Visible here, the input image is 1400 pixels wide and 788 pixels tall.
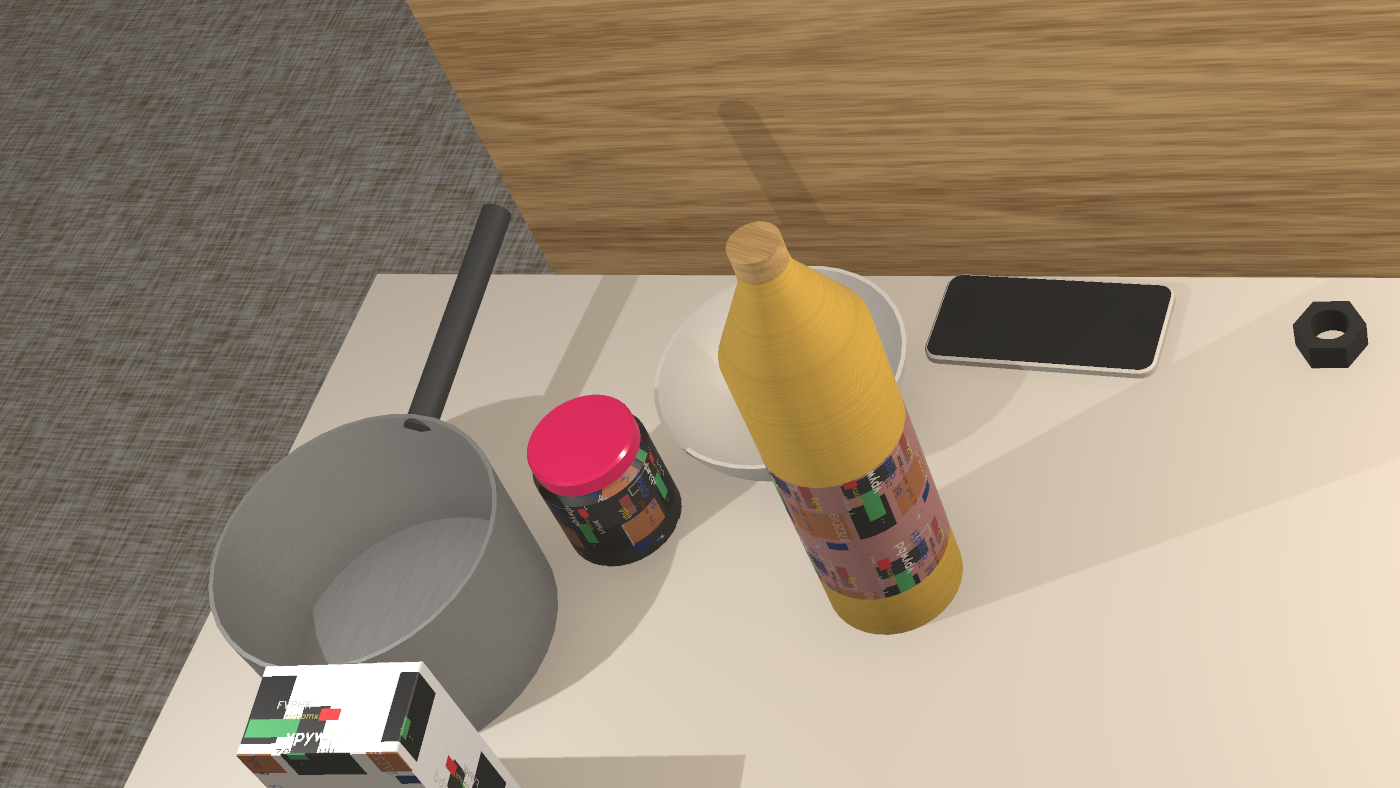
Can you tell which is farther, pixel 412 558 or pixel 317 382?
pixel 317 382

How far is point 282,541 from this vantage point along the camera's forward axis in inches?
52.83

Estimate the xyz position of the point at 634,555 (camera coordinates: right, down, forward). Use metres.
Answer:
(-0.043, 0.107, 1.307)

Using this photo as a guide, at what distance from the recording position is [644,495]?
4.201ft

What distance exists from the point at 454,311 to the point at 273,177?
6.212 ft

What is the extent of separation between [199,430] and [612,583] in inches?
64.34

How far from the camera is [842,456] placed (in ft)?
3.571

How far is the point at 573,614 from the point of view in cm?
130.8

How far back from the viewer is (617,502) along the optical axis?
126.8 centimetres

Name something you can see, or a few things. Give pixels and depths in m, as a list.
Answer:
- jar (603, 480): 1.255 m
- pot (394, 541): 1.395 m

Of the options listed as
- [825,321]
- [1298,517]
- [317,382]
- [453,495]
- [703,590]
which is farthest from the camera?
[317,382]

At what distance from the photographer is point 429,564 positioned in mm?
1371

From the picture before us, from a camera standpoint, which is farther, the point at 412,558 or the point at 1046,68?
the point at 1046,68

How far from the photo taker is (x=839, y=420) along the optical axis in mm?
1068

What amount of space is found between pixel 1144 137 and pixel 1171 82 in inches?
2.49

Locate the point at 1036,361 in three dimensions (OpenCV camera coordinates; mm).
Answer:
(224, -22, 1310)

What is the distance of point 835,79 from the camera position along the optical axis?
5.165ft

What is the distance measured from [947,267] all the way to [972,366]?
395 millimetres
